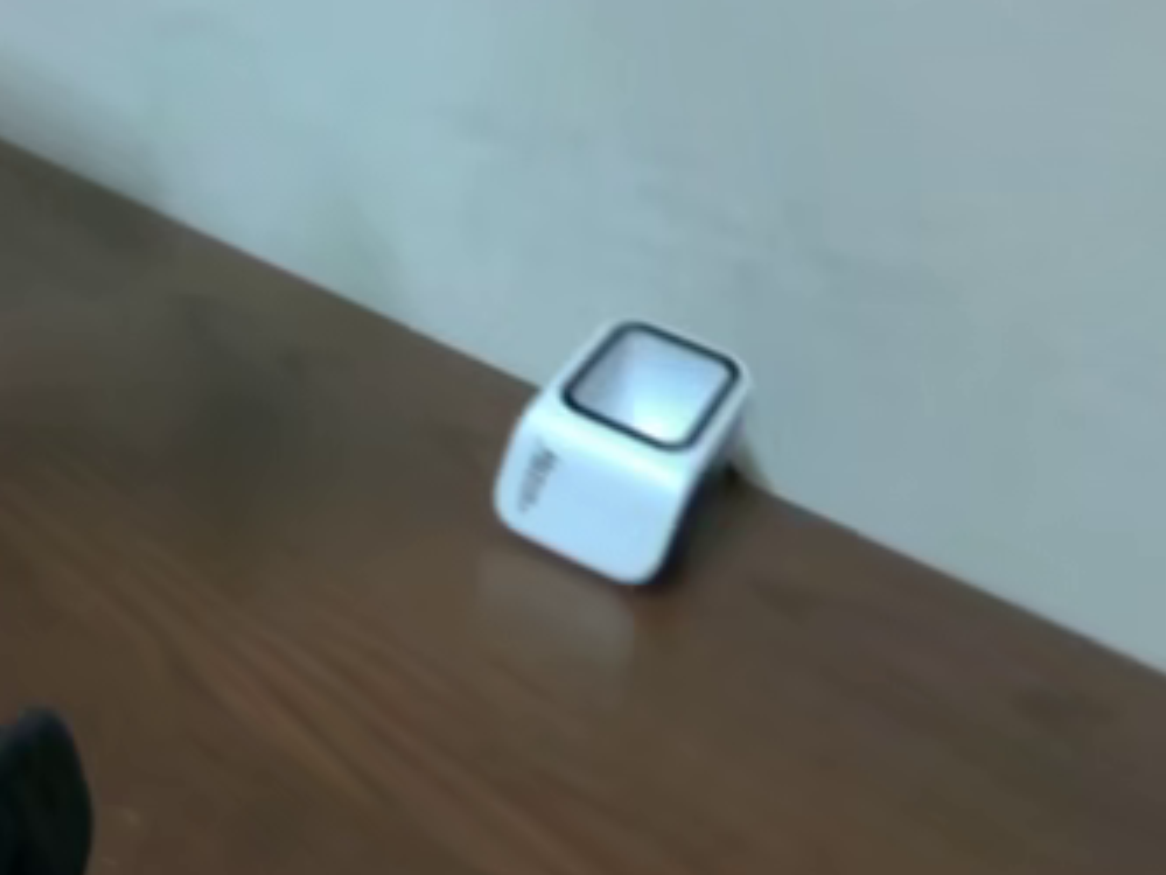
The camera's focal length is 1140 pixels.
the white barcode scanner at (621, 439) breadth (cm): 9.0
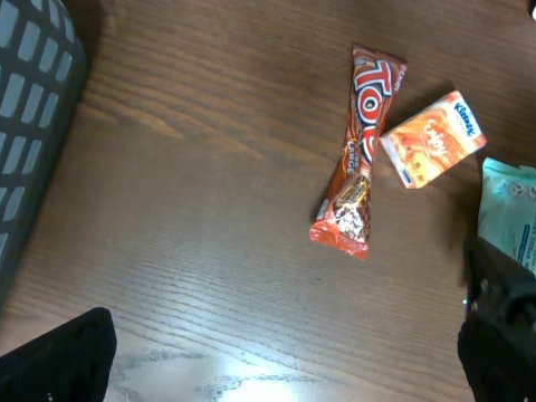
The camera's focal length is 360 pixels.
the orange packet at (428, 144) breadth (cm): 5.0
